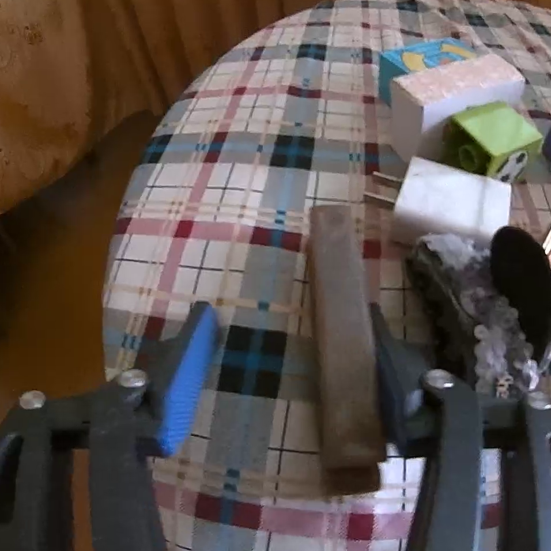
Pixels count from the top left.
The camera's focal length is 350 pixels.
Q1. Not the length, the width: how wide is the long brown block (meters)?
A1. Approximately 0.018 m

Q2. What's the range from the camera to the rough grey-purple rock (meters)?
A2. Approximately 0.092 m

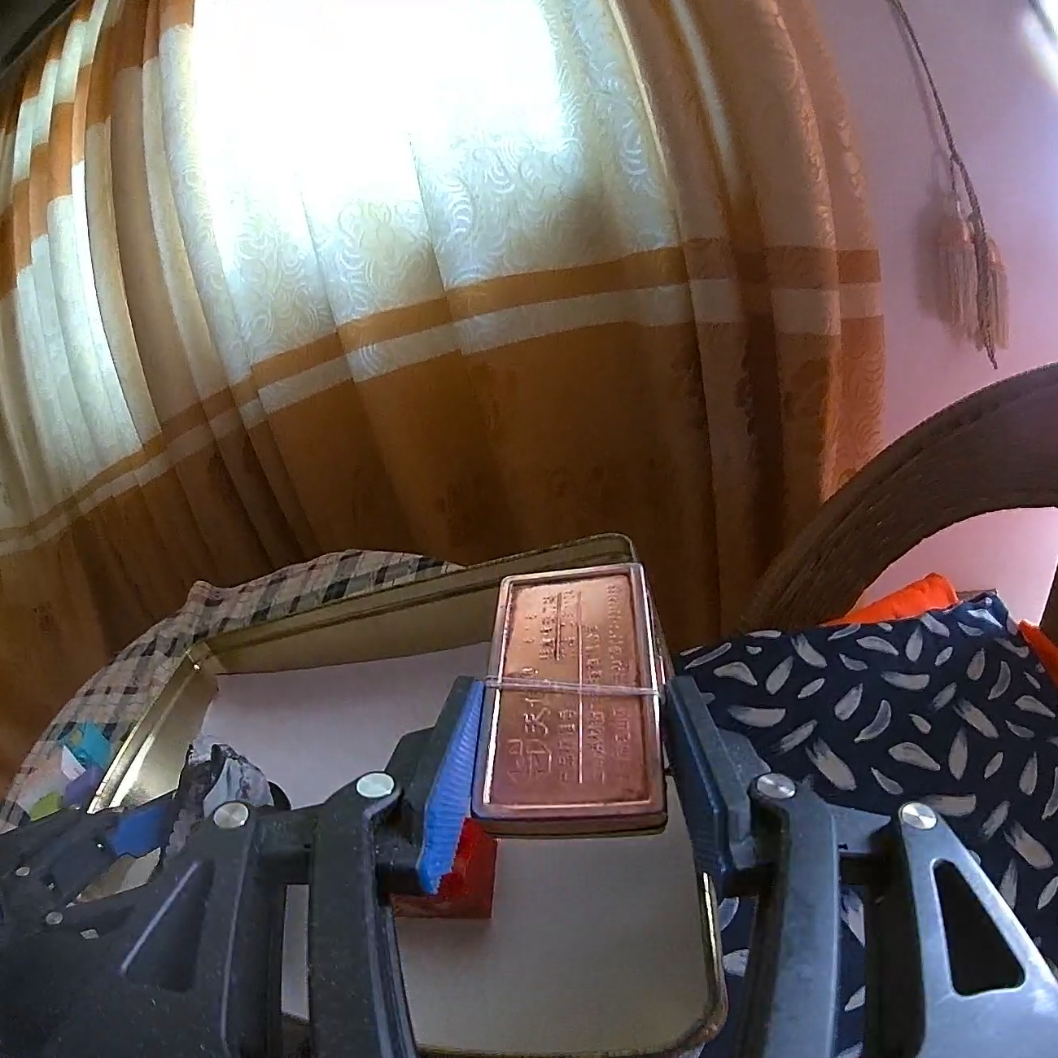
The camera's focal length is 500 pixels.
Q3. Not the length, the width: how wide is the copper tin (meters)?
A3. Approximately 0.041 m

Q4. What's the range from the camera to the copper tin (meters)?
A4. Approximately 0.112 m

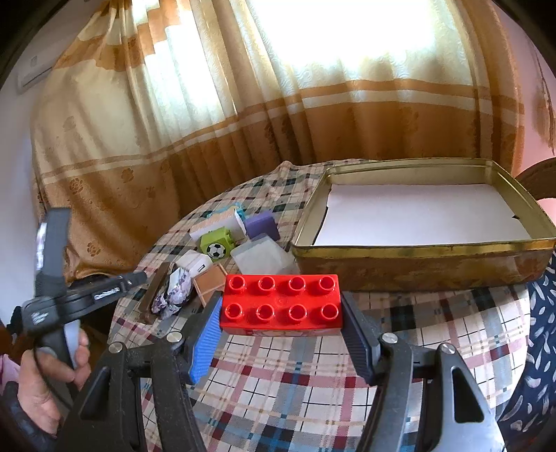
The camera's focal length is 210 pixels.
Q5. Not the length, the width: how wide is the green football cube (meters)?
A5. Approximately 0.048 m

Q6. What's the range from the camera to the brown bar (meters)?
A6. Approximately 0.236 m

